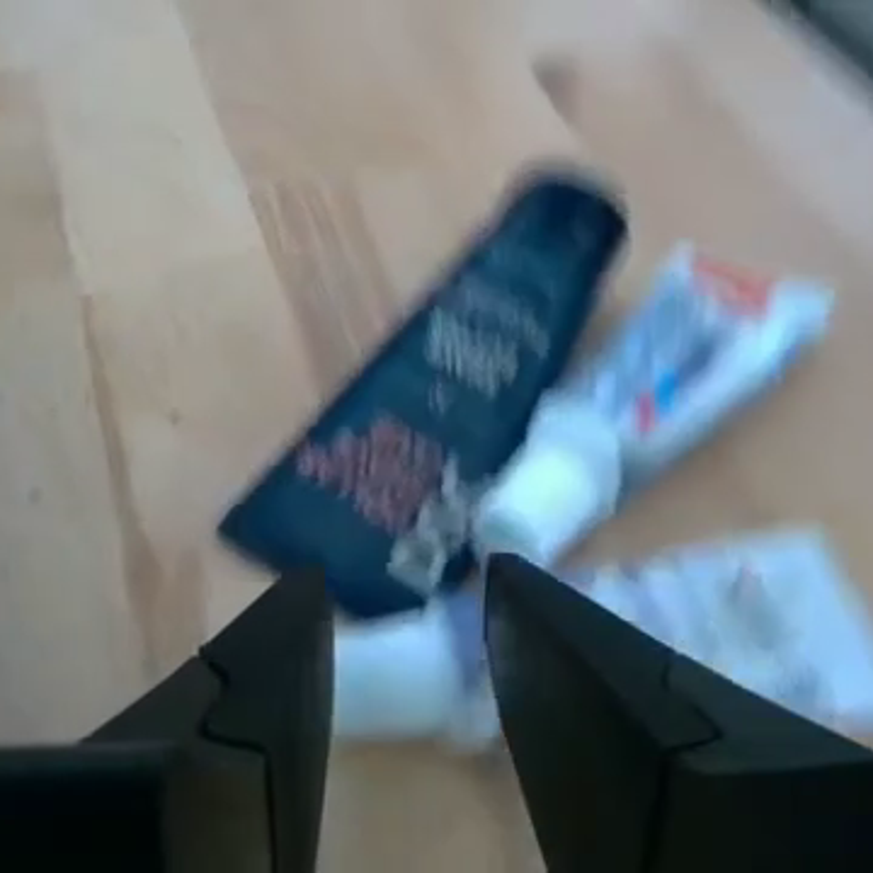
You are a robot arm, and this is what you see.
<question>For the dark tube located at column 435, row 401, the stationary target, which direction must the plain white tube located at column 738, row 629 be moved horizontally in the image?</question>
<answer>Left.</answer>
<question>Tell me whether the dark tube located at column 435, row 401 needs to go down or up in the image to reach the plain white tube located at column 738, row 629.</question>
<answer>Down.</answer>
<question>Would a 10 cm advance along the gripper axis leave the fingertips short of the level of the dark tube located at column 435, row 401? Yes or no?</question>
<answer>No.</answer>
